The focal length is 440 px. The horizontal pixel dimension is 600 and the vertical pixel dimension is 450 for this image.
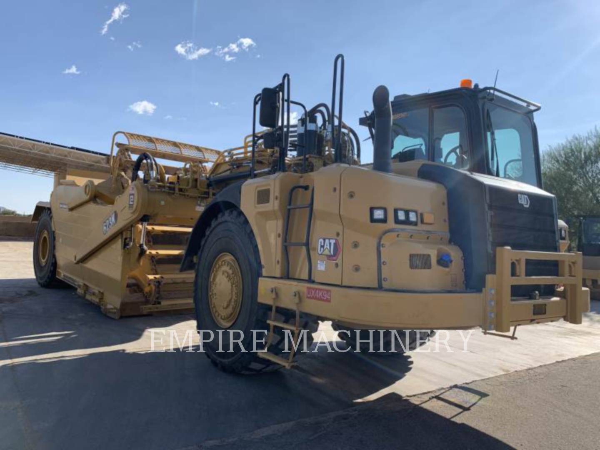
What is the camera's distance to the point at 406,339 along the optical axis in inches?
182

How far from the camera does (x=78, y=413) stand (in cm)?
324

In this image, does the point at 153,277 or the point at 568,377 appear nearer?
the point at 568,377

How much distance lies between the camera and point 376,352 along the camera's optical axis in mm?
5160

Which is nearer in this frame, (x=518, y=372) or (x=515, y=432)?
(x=515, y=432)

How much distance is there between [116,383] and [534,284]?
3.53 m

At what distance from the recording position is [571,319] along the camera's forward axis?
348cm

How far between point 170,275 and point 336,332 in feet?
8.21

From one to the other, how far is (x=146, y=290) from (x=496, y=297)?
15.1 feet

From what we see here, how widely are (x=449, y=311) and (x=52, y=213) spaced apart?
806 cm

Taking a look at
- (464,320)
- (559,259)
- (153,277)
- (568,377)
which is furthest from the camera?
(153,277)

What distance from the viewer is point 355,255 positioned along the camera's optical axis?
3061mm

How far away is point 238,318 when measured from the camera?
397cm

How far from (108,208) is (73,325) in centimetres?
168

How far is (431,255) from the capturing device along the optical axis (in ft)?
10.0

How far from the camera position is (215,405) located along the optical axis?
3539 millimetres

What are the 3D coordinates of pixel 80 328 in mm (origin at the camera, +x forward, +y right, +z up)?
(5758, -2854, -1342)

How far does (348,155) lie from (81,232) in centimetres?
488

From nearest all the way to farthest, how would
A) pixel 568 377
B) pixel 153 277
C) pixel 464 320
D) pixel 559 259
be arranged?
1. pixel 464 320
2. pixel 559 259
3. pixel 568 377
4. pixel 153 277

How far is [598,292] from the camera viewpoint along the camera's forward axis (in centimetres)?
1316

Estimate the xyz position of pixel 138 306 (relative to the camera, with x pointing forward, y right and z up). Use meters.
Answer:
(6.21, -2.27, -1.14)

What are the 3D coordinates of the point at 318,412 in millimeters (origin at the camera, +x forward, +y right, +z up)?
(3547, 152, -1504)

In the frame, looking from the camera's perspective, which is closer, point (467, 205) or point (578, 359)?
point (467, 205)
